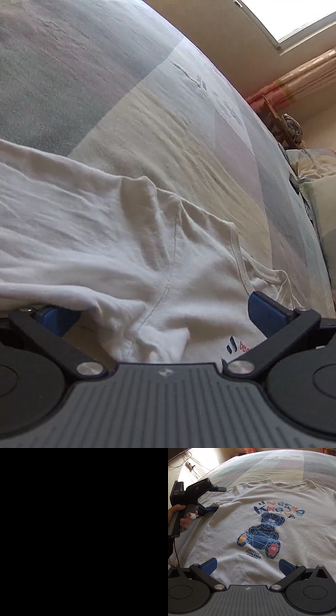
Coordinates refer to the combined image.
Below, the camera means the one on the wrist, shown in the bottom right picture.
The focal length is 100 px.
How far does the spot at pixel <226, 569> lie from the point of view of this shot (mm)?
Around 194 mm.
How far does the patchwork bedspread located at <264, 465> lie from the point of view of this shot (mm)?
Around 516 mm.
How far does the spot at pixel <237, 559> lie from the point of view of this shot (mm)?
Around 202 mm.
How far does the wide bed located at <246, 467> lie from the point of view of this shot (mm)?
Around 587 mm.
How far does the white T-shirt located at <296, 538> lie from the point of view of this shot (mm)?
Around 189 mm.
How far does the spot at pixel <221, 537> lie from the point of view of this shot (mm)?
Around 258 mm.
